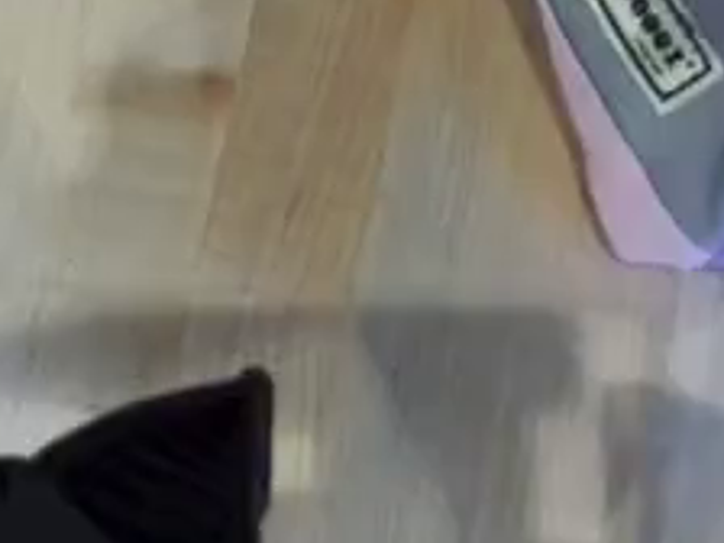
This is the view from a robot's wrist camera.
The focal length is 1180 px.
point (602, 292) z-depth: 34.2 centimetres
lens-to-point (564, 531) distance: 33.0 centimetres
point (635, 292) depth estimate: 34.2 centimetres
